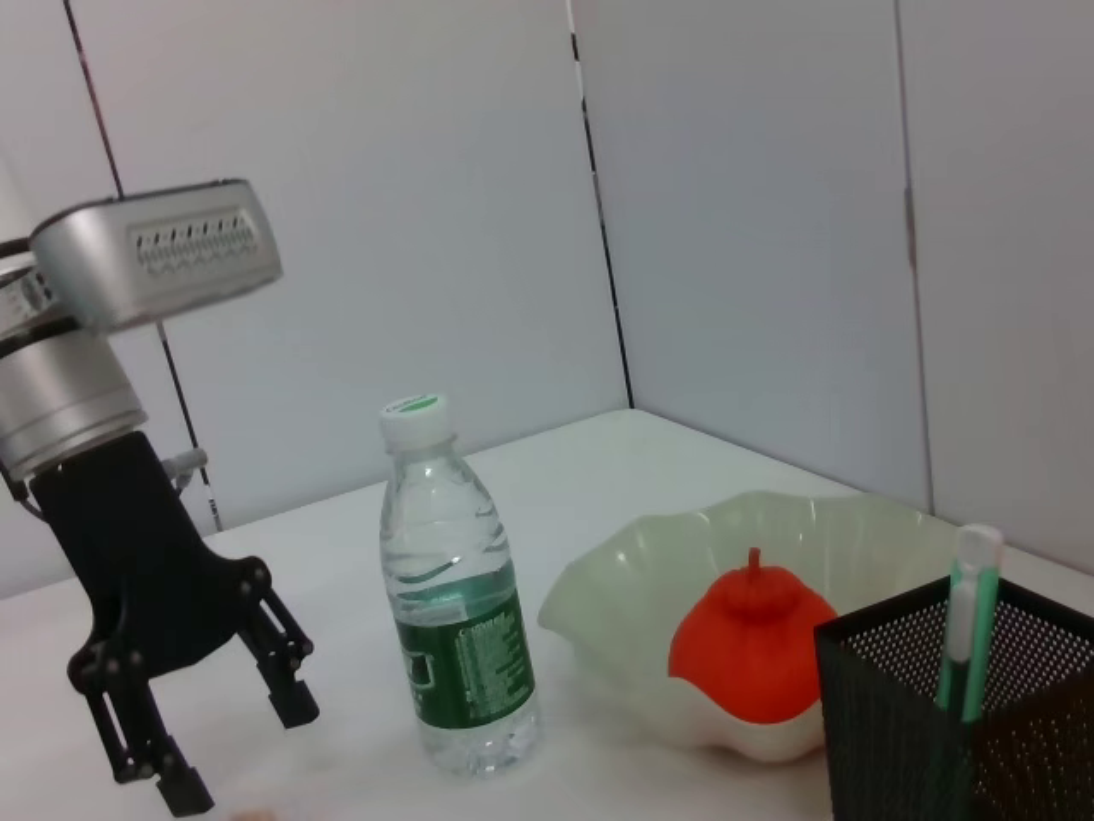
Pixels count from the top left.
The physical width of the bottle comes out to 2.3 inches.
The longest side of the bottle is approximately 7.1 inches.
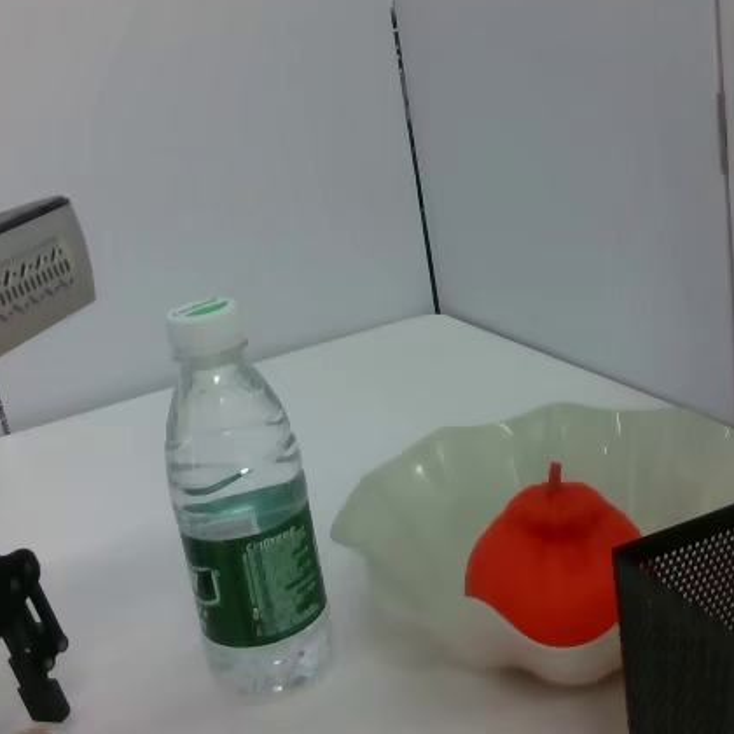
The physical width of the upright bottle comes out to 2.3 inches.
The longest side of the upright bottle is approximately 7.1 inches.
